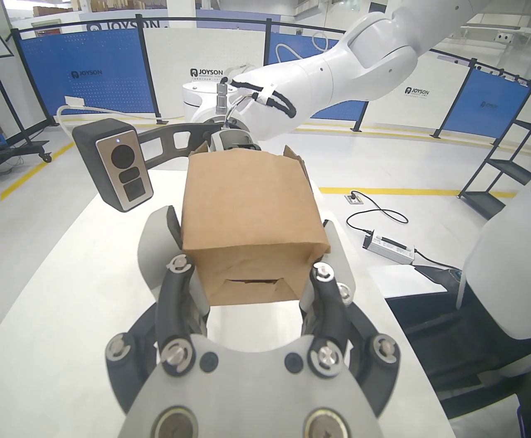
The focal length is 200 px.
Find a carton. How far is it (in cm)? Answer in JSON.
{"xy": [249, 186], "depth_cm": 12.0}
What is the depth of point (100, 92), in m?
2.411
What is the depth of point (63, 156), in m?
1.897
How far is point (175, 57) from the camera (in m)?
2.263
